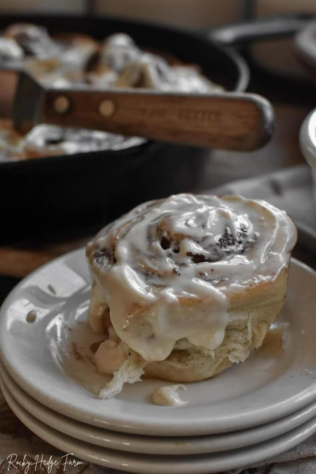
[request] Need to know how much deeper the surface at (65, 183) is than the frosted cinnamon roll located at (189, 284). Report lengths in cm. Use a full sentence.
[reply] With the frosted cinnamon roll located at (189, 284) set to zero depth, the surface at (65, 183) sits at 13.8 cm.
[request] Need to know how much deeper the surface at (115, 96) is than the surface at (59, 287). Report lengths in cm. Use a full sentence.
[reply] With the surface at (59, 287) set to zero depth, the surface at (115, 96) sits at 10.3 cm.
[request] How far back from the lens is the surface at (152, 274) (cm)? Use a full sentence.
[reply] The depth of the surface at (152, 274) is 45.0 cm.
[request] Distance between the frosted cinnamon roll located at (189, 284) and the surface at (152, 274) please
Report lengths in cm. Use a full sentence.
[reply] Measured in 3D, the distance from the frosted cinnamon roll located at (189, 284) to the surface at (152, 274) is 1.8 cm.
